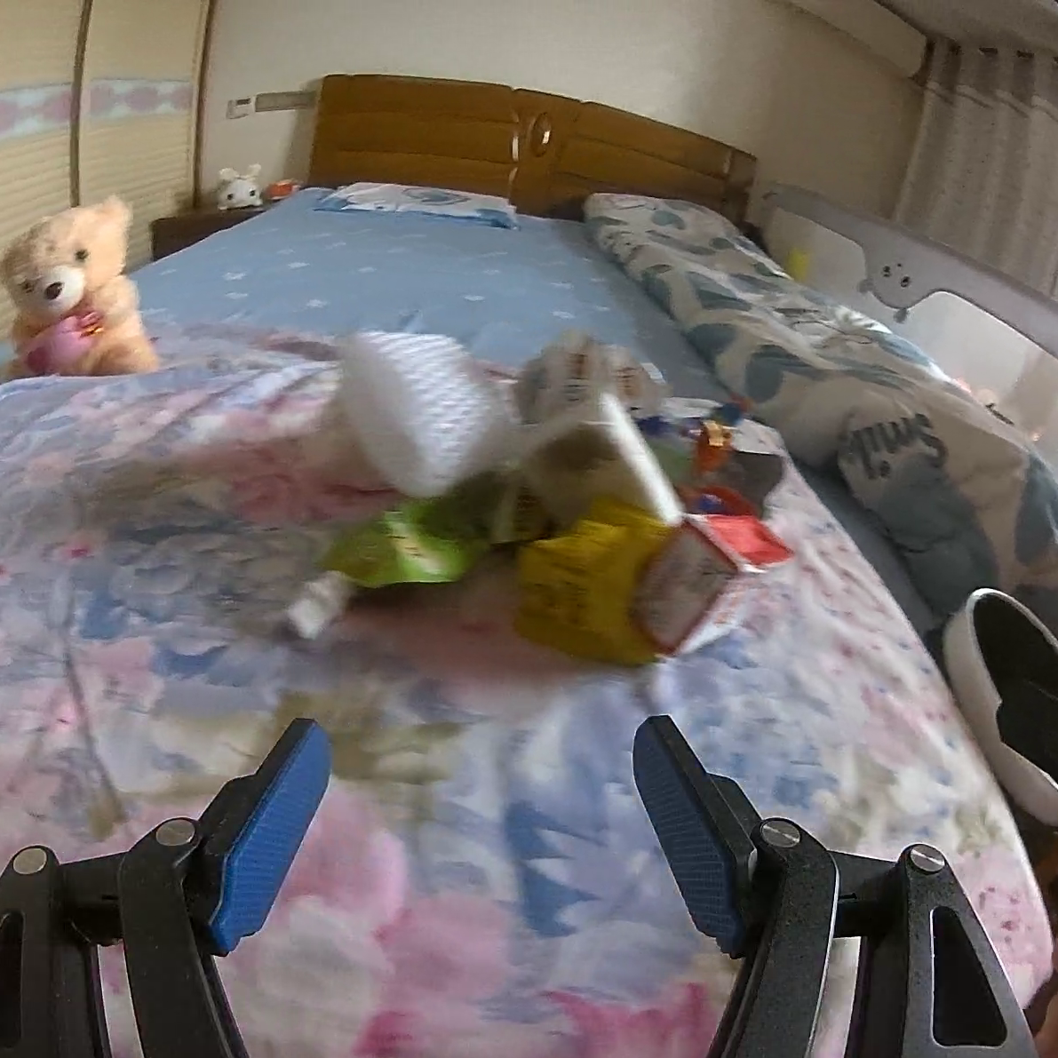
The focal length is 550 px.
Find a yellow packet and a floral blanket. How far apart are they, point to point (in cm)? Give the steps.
Yellow packet: at (579, 579), depth ≈ 20.4 cm
Floral blanket: at (46, 639), depth ≈ 18.6 cm
Difference across the image ≈ 22.9 cm
Depth difference = 20.4 - 18.6 = 1.8 cm
Straight-line distance = √(difference across the image² + depth difference²) = √(22.9² + 1.8²) = 23.0 cm
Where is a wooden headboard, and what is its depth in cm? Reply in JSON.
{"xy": [539, 150], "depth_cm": 161.5}
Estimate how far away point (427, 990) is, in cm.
12.5
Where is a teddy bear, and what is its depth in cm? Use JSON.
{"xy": [75, 302], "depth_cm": 33.9}
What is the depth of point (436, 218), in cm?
144.4
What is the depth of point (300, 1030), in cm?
11.0
